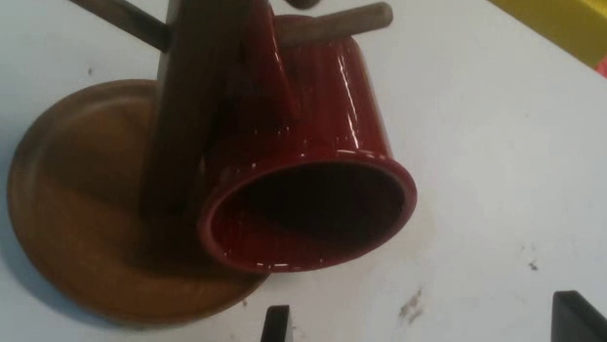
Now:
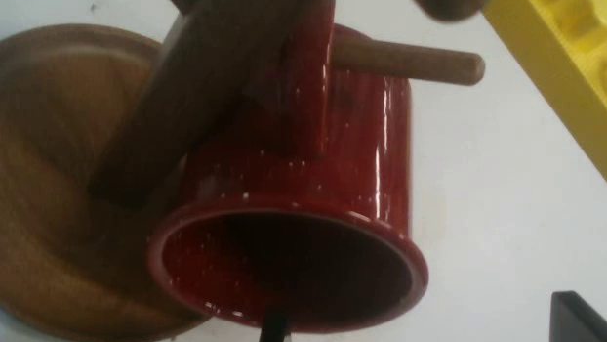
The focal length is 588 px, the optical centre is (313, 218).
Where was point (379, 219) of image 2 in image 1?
[359, 149]
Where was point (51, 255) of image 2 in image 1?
[131, 269]
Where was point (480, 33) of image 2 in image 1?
out of view
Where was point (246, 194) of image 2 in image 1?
[254, 164]
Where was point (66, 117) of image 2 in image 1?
[103, 163]
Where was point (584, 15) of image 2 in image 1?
out of view
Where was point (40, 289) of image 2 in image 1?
[132, 296]
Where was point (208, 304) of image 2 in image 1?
[259, 264]
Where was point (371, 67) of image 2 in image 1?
[310, 40]
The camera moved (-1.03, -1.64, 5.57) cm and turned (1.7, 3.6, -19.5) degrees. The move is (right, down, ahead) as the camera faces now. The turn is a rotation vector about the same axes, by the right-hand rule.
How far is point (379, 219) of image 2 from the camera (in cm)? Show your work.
Same point in image 1: (359, 149)
Lens distortion: small
Without the rotation = (359, 149) rotated by (-1.7, -3.6, 19.5) degrees = (340, 180)
Disparity in x = 340 - 379 = -39 px
Pixels from centre = 340 - 313 = 27 px
Depth = (focal length · move right - pixels from centre · move ahead) / disparity = (588 · (-1.03) - 27 · 5.57) / (-39) = (-605.64 - 150.39) / (-39) = -756.03 / (-39) = 19.4 cm
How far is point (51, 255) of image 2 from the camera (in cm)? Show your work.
Same point in image 1: (131, 269)
Lens distortion: small
Without the rotation = (131, 269) rotated by (-1.7, -3.6, 19.5) degrees = (80, 216)
Disparity in y = 216 - 255 = -39 px
Pixels from centre = 216 - 218 = -2 px
Depth = (focal length · move down - pixels from centre · move ahead) / disparity = (588 · (-1.64) - (-2) · 5.57) / (-39) = (-964.32 - (-11.14)) / (-39) = -953.18 / (-39) = 24.4 cm
